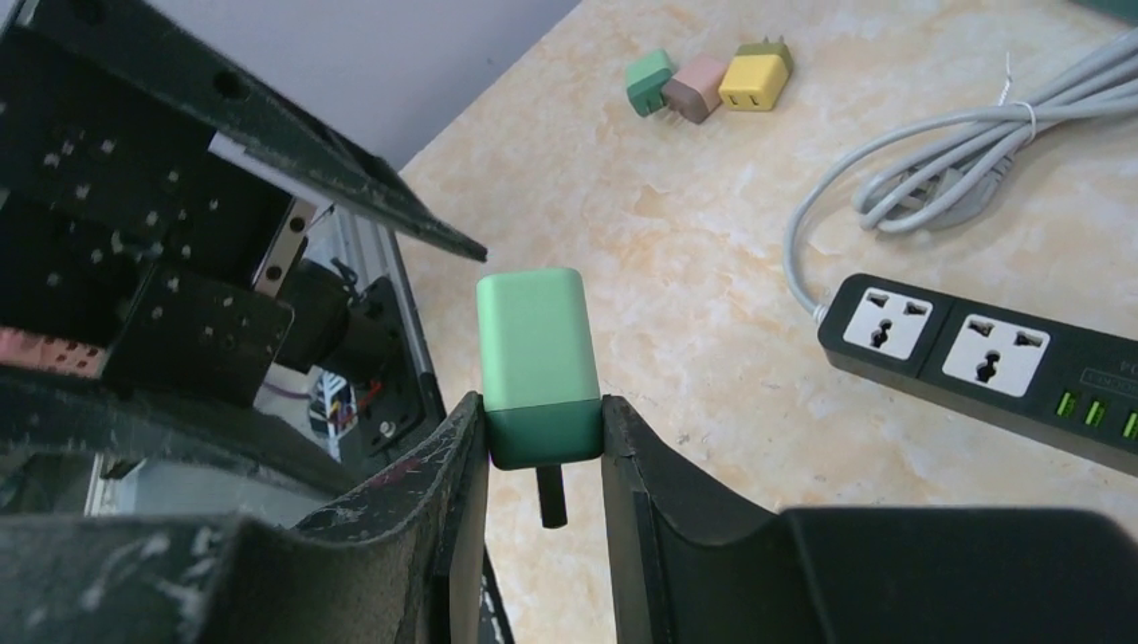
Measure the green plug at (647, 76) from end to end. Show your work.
Real span ≈ 4.8 cm
Opposite edges: (639, 59), (662, 106)
Span in pixels = √((662 − 639)² + (106 − 59)²) = 52 px
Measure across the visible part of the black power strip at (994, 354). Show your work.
Real span ≈ 5.3 cm
Opposite edges: (973, 416), (1010, 311)
Span in pixels = √((1010 − 973)² + (416 − 311)²) = 111 px
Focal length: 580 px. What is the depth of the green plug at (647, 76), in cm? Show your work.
Depth = focal length × real span ÷ span in pixels = 580 × 4.8 ÷ 52 = 53.5 cm
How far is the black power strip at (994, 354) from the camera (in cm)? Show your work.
Depth = focal length × real span ÷ span in pixels = 580 × 5.3 ÷ 111 = 27.7 cm
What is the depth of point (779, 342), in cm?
36.4
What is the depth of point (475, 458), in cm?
10.0
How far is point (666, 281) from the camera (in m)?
0.431
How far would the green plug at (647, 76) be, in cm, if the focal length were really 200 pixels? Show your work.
Depth = focal length × real span ÷ span in pixels = 200 × 4.8 ÷ 52 = 18.5 cm
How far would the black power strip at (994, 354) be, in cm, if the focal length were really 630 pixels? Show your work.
Depth = focal length × real span ÷ span in pixels = 630 × 5.3 ÷ 111 = 30.1 cm
